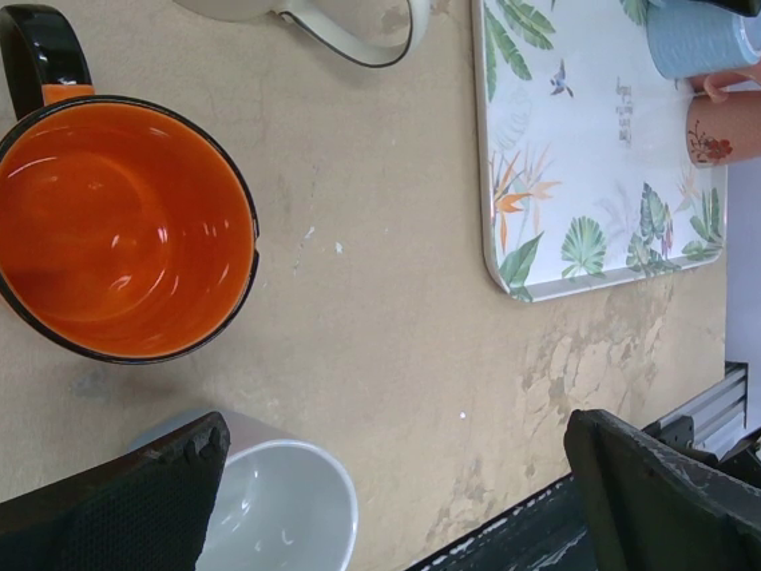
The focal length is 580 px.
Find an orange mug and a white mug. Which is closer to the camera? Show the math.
Orange mug: pixel (118, 227), depth ≈ 25.8 cm
White mug: pixel (265, 535), depth ≈ 29.1 cm
Depths: 25.8 < 29.1
Closer: orange mug
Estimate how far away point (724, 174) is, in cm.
72.7
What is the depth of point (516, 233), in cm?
45.7
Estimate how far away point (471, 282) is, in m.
0.43
